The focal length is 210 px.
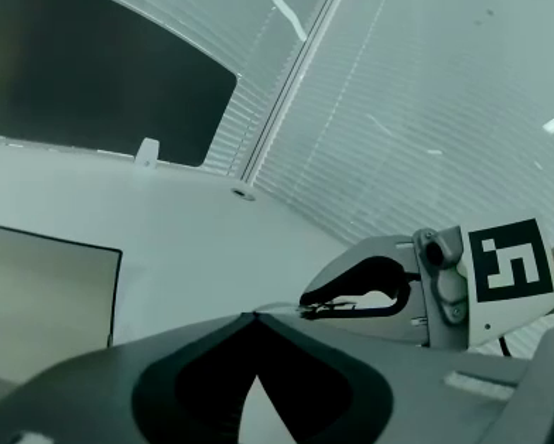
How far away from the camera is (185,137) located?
1.326 ft

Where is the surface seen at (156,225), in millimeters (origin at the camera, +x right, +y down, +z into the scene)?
(-144, 5, 232)

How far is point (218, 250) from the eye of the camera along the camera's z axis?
0.861ft

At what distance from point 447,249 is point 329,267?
98 mm

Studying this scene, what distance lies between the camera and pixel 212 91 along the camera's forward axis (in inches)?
15.38

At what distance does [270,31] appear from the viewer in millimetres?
431

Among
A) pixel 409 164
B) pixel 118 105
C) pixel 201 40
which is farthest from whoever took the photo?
pixel 409 164

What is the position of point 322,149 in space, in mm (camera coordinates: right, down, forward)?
(126, -197, 557)

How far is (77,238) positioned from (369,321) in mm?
263

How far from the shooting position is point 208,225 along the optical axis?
0.986ft

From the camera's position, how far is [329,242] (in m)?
0.51

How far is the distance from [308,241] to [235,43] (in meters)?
0.47

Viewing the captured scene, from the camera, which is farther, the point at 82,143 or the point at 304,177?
the point at 304,177

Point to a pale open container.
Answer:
[2,276]

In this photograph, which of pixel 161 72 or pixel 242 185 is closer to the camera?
pixel 161 72

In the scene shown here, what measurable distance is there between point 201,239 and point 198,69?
327mm

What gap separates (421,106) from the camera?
1.448 feet

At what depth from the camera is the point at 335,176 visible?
0.55 meters
